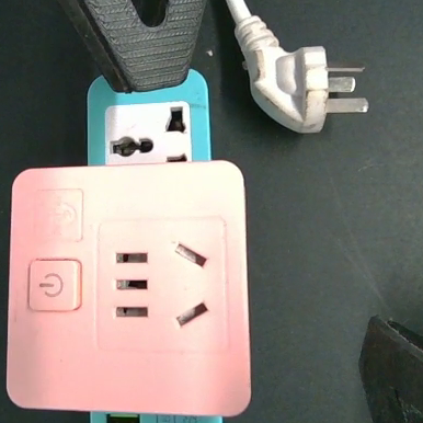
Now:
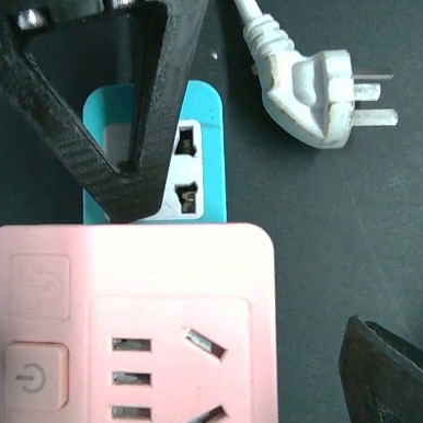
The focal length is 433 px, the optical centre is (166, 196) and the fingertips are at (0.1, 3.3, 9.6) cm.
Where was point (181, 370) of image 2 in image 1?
[171, 276]
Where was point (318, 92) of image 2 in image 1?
[298, 82]
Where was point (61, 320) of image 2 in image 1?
[76, 240]
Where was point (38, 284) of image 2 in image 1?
[57, 213]
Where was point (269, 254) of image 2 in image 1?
[239, 185]
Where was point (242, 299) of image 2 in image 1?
[219, 219]
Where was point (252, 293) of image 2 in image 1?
[226, 213]
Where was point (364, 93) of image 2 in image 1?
[340, 85]
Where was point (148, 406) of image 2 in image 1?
[145, 305]
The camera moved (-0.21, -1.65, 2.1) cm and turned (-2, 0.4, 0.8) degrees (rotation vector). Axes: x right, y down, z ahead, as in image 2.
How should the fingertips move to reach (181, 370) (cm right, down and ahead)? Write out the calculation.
Match in image 1: (171, 276)
Lens distortion: small
Corrected for the turn = (171, 276) rotated by (2, -0.4, -0.8) degrees = (169, 260)
Disparity in y = 260 - 370 = -110 px
Pixels from centre = 260 - 196 = 64 px
Depth = (focal length * move down - pixels from centre * move ahead) / disparity = (433 * (-1.65) - 64 * 2.1) / (-110) = (-714.45 - 134.4) / (-110) = -848.85 / (-110) = 7.7 cm
Right of the camera = (x - centre x) * depth / focal length = (181 - 166) * 7.7 / 433 = 0.3 cm
Down from the camera = (y - centre y) * depth / focal length = (370 - 196) * 7.7 / 433 = 3.1 cm
From the fingertips = (right, down, depth) - fingertips = (0.3, 3.1, 7.7) - (0.1, 3.3, 9.6) = (0.2, -0.2, -1.9) cm
Would closing now pinch that exact spot? yes
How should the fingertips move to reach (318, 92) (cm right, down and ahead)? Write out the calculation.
Match in image 1: (298, 82)
Lens distortion: small
Corrected for the turn = (298, 82) rotated by (2, -0.4, -0.8) degrees = (294, 64)
Disparity in y = 64 - 92 = -28 px
Pixels from centre = 64 - 196 = -132 px
Depth = (focal length * move down - pixels from centre * move ahead) / disparity = (433 * (-1.65) - (-132) * 2.1) / (-28) = (-714.45 - (-277.2)) / (-28) = -437.25 / (-28) = 15.6 cm
Right of the camera = (x - centre x) * depth / focal length = (318 - 166) * 15.6 / 433 = 5.5 cm
Down from the camera = (y - centre y) * depth / focal length = (92 - 196) * 15.6 / 433 = -3.7 cm
From the fingertips = (right, down, depth) - fingertips = (5.5, -3.7, 15.6) - (0.1, 3.3, 9.6) = (5.4, -7.0, 6.0) cm
Would closing now pinch that exact spot? no
